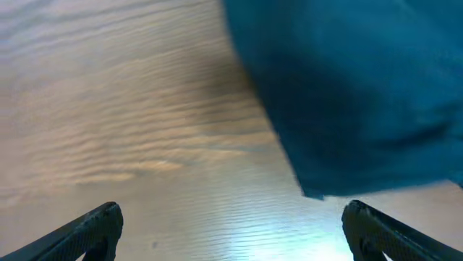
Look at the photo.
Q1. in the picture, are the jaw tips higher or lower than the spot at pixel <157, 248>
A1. higher

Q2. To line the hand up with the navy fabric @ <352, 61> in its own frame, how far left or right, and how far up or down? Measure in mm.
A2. right 128 mm, then up 29 mm

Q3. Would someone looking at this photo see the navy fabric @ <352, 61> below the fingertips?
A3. no

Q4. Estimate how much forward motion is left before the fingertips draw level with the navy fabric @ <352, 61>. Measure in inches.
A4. 7 in

